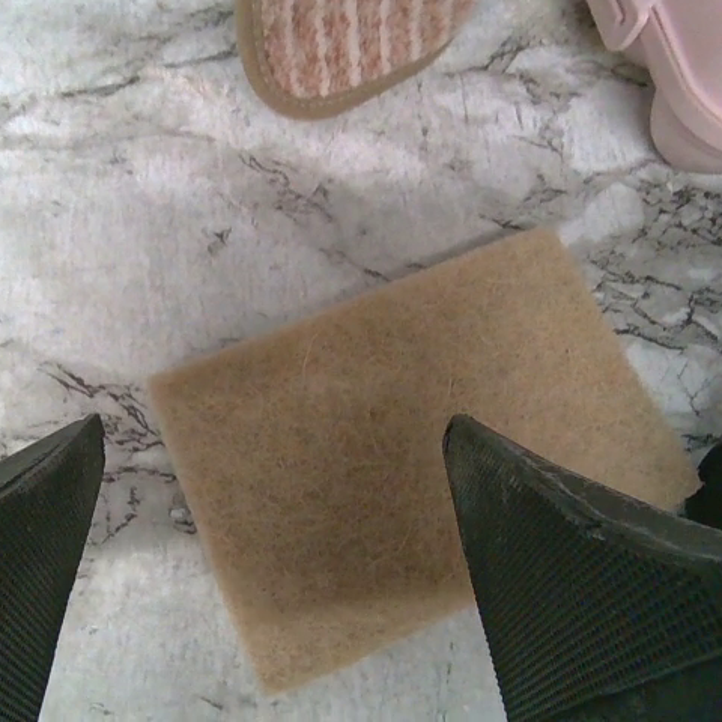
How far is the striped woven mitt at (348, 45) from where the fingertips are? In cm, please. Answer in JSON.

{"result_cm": 14.6}

